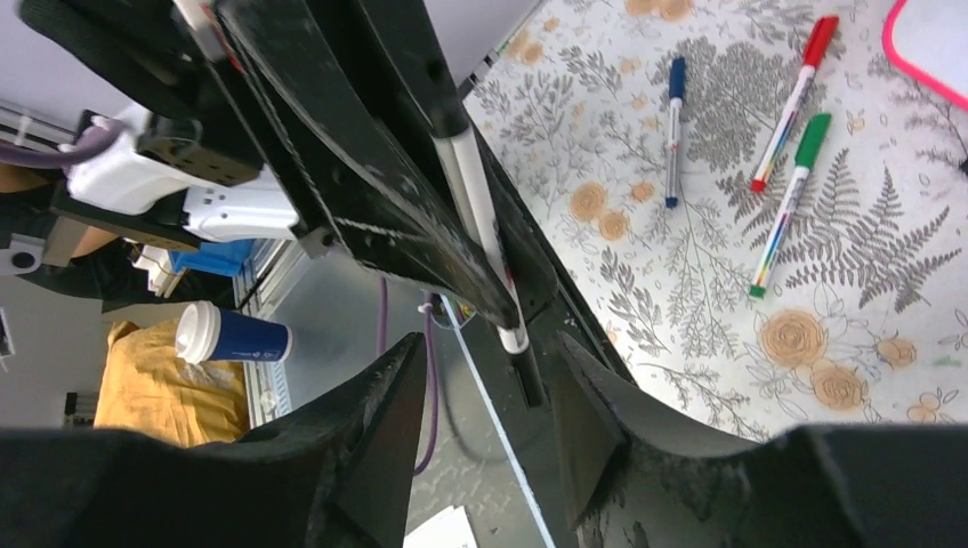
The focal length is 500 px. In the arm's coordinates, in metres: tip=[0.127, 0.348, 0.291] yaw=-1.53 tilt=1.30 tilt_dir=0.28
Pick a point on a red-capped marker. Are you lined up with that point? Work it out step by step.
Red-capped marker: pixel (824, 27)
Spot straight below the gripper: (747, 403)
Offset right in the picture ≈ 0.103 m
Offset up in the picture ≈ 0.267 m
Picture right, in the arm's axes = (cos(yaw), sin(yaw)) = (cos(-1.53), sin(-1.53)) = (0.041, -0.999)
Picture up, in the arm's axes = (-sin(yaw), cos(yaw)) = (0.999, 0.041)
Move = offset right · picture right + offset up · picture up = 0.103 · (0.041, -0.999) + 0.267 · (0.999, 0.041) = (0.271, -0.092) m
Target = tip + move = (0.127, 0.348) + (0.271, -0.092) = (0.398, 0.256) m
Distance to move = √(0.271² + (-0.092)²) = 0.286 m
Lined up (within 0.02 m)? 0.286 ≥ 0.02, so no
